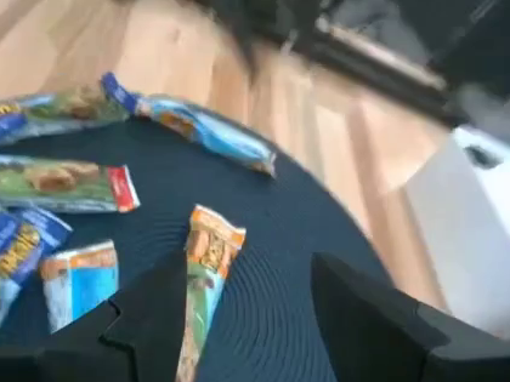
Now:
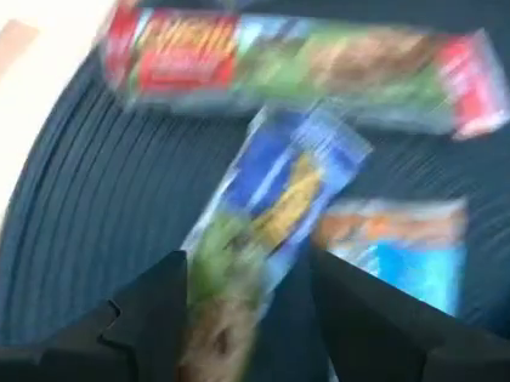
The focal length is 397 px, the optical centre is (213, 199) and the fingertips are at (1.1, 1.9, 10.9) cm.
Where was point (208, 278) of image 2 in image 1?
out of view
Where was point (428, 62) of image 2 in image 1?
[100, 177]
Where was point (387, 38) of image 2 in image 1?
[76, 165]
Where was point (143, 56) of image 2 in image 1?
out of view
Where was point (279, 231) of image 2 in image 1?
[12, 266]
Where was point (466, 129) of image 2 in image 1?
[124, 210]
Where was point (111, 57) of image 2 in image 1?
out of view
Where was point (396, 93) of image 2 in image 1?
[83, 193]
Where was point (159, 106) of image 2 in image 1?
out of view
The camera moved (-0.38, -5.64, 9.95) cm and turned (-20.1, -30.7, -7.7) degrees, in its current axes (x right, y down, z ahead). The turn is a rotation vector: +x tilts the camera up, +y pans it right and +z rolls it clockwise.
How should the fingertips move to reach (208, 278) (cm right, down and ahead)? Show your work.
In image 1: out of view, so can't triangulate
Depth ~ 10.9 cm
Right of the camera = (x - centre x) * depth / focal length = (208 - 213) * 10.9 / 397 = -0.1 cm
Down from the camera = (y - centre y) * depth / focal length = (278 - 199) * 10.9 / 397 = 2.2 cm
From the fingertips = (right, down, depth) - fingertips = (-0.1, 2.2, 10.9) - (1.1, 1.9, 10.9) = (-1.2, 0.3, 0.0) cm
If I closed now, would that point be between the fingertips? yes
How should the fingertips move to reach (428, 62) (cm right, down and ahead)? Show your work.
In image 1: (100, 177)
Lens distortion: small
Corrected for the turn = (100, 177) rotated by (20.1, 30.7, 7.7) degrees = (334, 24)
Disparity in x = 334 - 428 = -94 px
Pixels from centre = 334 - 213 = 121 px
Depth = (focal length * move right - pixels from centre * move ahead) / disparity = (397 * (-0.38) - 121 * 9.95) / (-94) = (-150.86 - 1203.95) / (-94) = -1354.81 / (-94) = 14.4 cm
Right of the camera = (x - centre x) * depth / focal length = (428 - 213) * 14.4 / 397 = 7.8 cm
Down from the camera = (y - centre y) * depth / focal length = (62 - 199) * 14.4 / 397 = -5.0 cm
From the fingertips = (right, down, depth) - fingertips = (7.8, -5.0, 14.4) - (1.1, 1.9, 10.9) = (6.7, -6.9, 3.5) cm
If I closed now, would that point be between the fingertips? no
